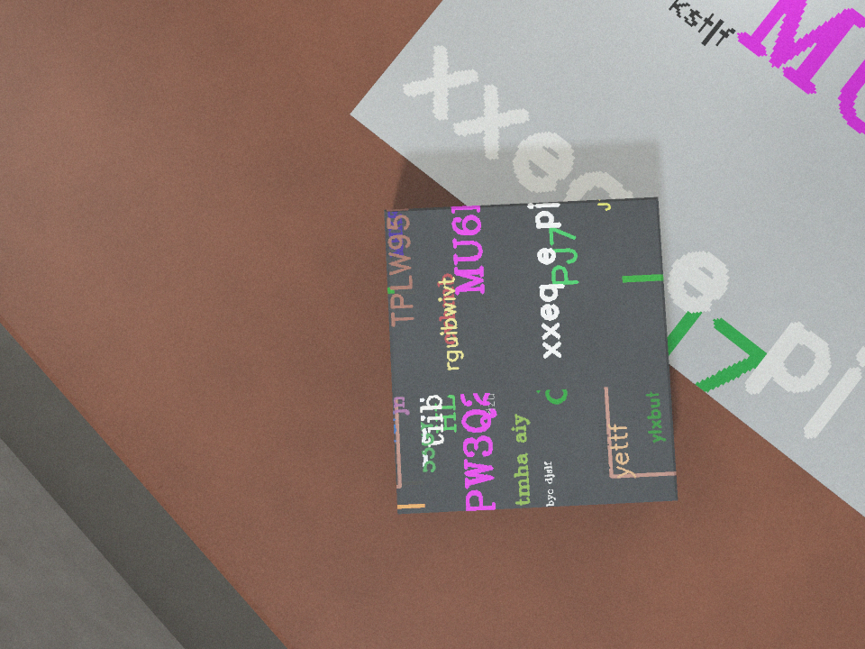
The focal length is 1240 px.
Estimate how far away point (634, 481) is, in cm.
32.3
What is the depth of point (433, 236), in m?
0.329
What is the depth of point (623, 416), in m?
0.325
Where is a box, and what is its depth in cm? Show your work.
Pixel: (529, 355)
Edges: (523, 204), (537, 506)
Apparent size = sqrt((537 - 523)^2 + (506 - 204)^2) = 302 px
True size ≈ 8.0 cm
Distance = focal length * true size / apparent size = 1240 * 8.0 / 302 = 32.8 cm
